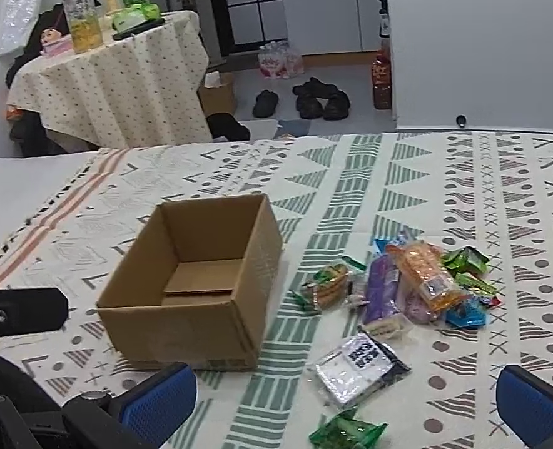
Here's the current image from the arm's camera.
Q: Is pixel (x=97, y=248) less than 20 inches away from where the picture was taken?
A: no
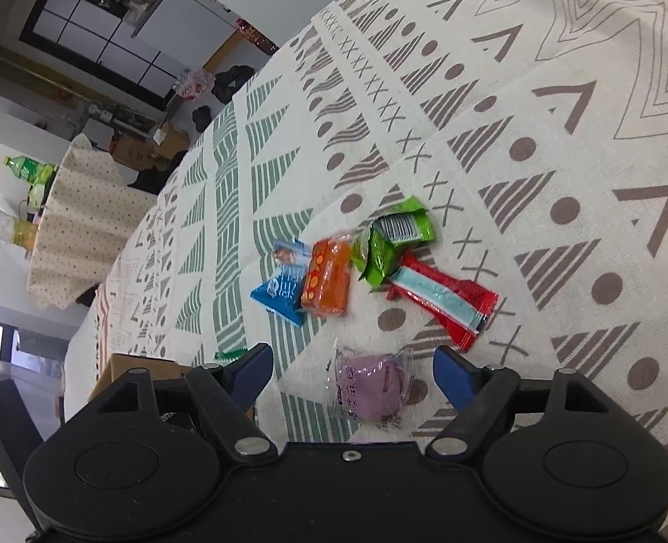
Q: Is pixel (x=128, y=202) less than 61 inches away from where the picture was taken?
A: yes
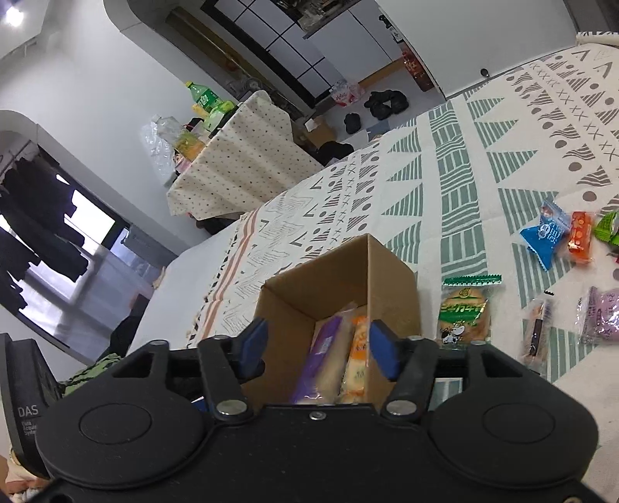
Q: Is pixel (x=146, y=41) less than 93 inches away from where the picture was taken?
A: yes
